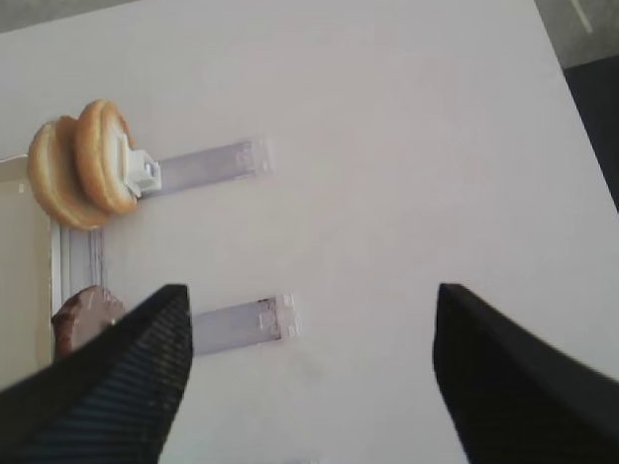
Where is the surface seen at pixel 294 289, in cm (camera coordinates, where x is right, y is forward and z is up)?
(-1.3, 41.0, -4.9)

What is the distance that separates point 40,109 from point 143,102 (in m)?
0.107

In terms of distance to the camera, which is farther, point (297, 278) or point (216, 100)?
point (216, 100)

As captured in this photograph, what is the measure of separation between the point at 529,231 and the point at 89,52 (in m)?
0.454

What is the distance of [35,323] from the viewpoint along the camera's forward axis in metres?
0.429

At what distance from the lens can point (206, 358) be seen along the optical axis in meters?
0.406

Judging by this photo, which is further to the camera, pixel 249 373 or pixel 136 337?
pixel 249 373

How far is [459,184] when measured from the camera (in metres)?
0.413

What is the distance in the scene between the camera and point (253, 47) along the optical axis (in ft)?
1.548

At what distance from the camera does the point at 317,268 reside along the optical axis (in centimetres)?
41.2

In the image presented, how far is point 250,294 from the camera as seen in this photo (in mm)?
414

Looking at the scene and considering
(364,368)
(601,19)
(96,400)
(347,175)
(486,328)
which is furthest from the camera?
(601,19)

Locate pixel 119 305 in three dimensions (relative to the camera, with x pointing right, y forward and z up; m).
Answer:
(-0.153, 0.396, -0.059)

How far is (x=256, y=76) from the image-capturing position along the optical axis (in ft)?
1.522

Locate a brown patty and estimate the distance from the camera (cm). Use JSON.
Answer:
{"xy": [86, 315], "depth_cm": 34.9}

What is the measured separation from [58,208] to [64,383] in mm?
334

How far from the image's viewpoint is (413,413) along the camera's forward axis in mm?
377

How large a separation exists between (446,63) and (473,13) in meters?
0.059
